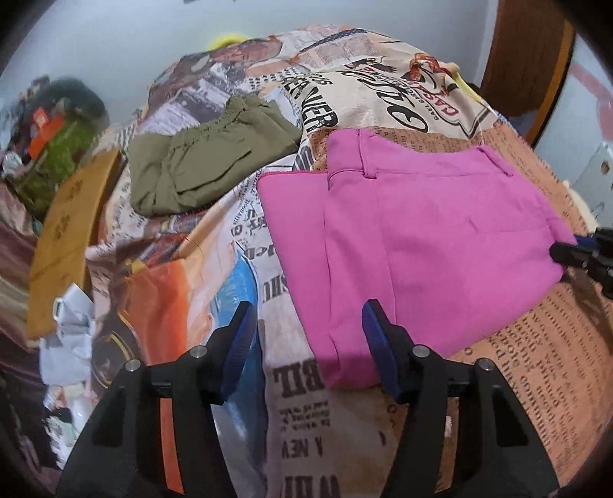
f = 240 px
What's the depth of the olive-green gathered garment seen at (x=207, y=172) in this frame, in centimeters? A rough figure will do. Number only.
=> 29
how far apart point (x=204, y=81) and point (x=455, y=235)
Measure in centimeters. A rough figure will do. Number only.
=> 62
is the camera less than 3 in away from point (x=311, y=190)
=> no
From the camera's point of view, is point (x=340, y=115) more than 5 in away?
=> yes
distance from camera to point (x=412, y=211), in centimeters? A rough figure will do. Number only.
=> 13
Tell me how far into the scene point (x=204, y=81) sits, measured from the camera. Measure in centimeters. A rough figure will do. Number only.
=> 44
